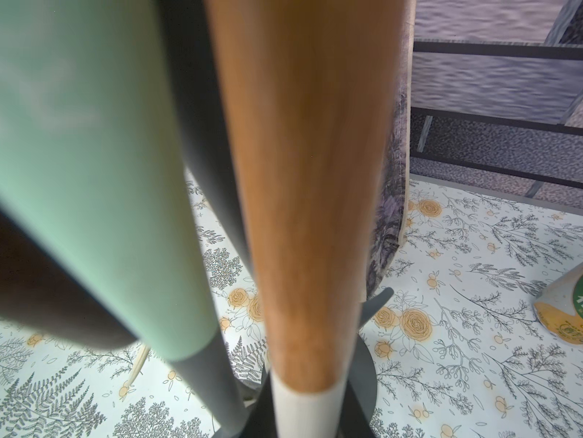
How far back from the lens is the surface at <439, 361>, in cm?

About 29.4 centimetres

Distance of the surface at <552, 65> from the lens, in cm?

About 32.2 centimetres

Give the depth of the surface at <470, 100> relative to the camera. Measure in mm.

About 392 millimetres

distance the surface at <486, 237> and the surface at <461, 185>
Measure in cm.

About 11.8 centimetres

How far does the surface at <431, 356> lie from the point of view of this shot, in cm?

About 29.8 centimetres

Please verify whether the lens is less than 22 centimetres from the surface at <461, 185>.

No

